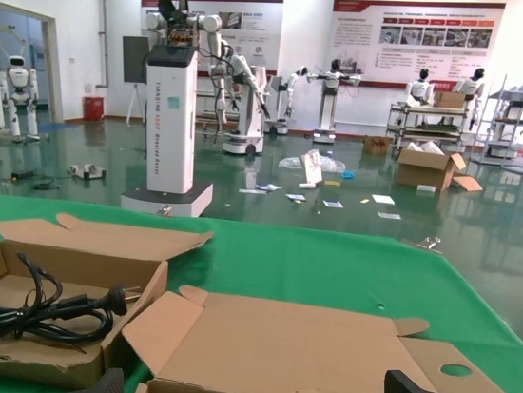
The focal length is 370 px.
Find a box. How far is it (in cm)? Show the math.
Location: (300, 368)
Opposite edges: (144, 361), (489, 380)
Apparent size = sqrt((489 - 144)**2 + (380 - 361)**2) = 346 px
Actual size ~ 30.3 cm
Distance from the camera = focal length * actual size / apparent size = 370 * 30.3 / 346 = 32.4 cm
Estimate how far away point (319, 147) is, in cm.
599.8
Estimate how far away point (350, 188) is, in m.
4.131
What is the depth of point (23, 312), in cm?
38.2
